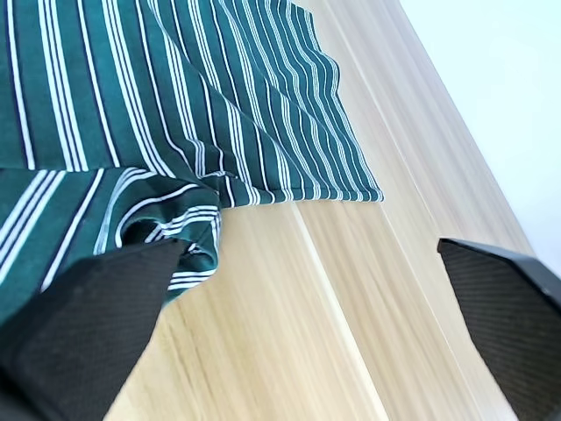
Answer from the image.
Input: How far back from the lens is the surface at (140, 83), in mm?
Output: About 190 mm from the camera.
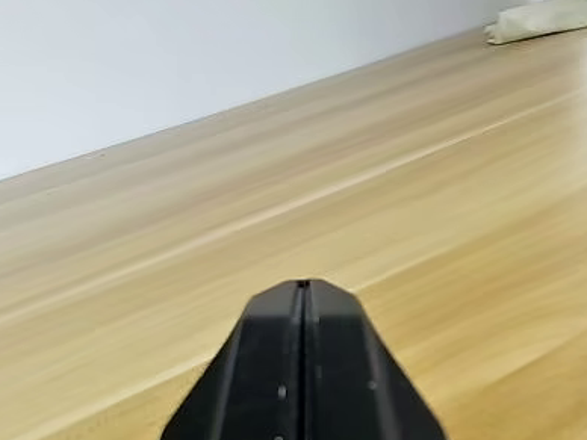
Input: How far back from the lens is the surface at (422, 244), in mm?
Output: About 226 mm from the camera.
